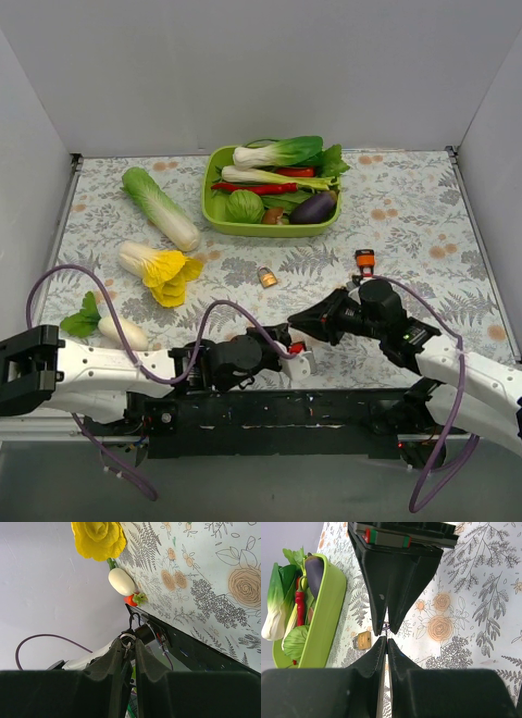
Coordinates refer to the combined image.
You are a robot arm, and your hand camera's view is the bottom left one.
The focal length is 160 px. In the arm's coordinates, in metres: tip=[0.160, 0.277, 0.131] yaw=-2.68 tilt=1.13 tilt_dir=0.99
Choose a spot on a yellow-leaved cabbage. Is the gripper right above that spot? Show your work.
Yellow-leaved cabbage: at (98, 538)
Where the gripper would land: (230, 587)
Offset right in the picture ≈ -0.257 m
Offset up in the picture ≈ -0.162 m (measured parallel to the ground, though from here the point appears above the landing spot)
Picture right, in the arm's axes = (cos(yaw), sin(yaw)) = (cos(-2.68), sin(-2.68)) = (-0.895, -0.445)
Picture up, in the arm's axes = (-sin(yaw), cos(yaw)) = (0.445, -0.895)
Move = offset right × picture right + offset up × picture up = -0.257 × (-0.895, -0.445) + (-0.162) × (0.445, -0.895) = (0.158, 0.259) m
Goal = tip + move = (0.160, 0.277) + (0.158, 0.259) = (0.318, 0.536) m
Length of the move = √(0.158² + 0.259²) = 0.303 m
Lined up (within 0.02 m)? 0.303 ≥ 0.02, so no
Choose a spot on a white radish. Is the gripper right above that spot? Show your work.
White radish: at (121, 580)
Where the gripper would land: (230, 587)
Offset right in the picture ≈ -0.195 m
Offset up in the picture ≈ -0.282 m (measured parallel to the ground, though from here the point appears above the landing spot)
Picture right, in the arm's axes = (cos(yaw), sin(yaw)) = (cos(-2.68), sin(-2.68)) = (-0.895, -0.445)
Picture up, in the arm's axes = (-sin(yaw), cos(yaw)) = (0.445, -0.895)
Move = offset right × picture right + offset up × picture up = -0.195 × (-0.895, -0.445) + (-0.282) × (0.445, -0.895) = (0.049, 0.339) m
Goal = tip + move = (0.160, 0.277) + (0.049, 0.339) = (0.209, 0.616) m
Length of the move = √(0.049² + 0.339²) = 0.343 m
Lined up (within 0.02 m)? 0.343 ≥ 0.02, so no
